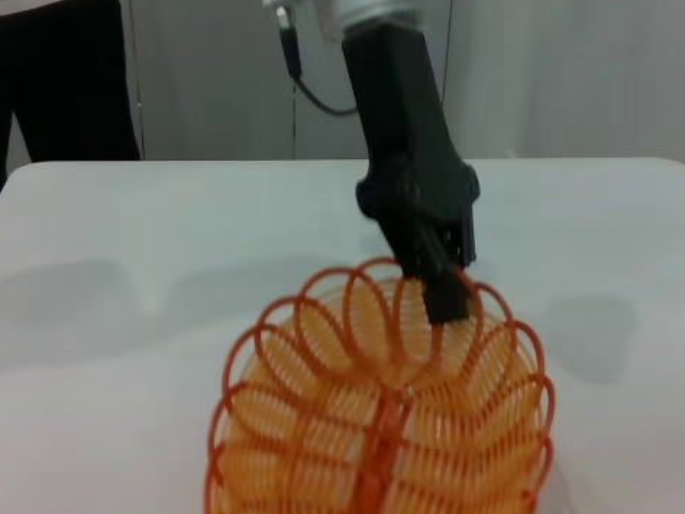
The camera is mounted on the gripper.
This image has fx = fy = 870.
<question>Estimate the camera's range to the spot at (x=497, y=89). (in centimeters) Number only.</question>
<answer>135.0</answer>
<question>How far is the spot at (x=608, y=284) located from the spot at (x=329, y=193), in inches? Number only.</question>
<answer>9.6</answer>
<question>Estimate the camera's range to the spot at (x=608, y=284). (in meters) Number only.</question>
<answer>0.637</answer>
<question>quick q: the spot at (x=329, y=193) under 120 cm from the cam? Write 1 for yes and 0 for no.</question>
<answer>1</answer>
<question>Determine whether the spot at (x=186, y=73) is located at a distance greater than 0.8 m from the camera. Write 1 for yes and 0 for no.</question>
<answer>1</answer>
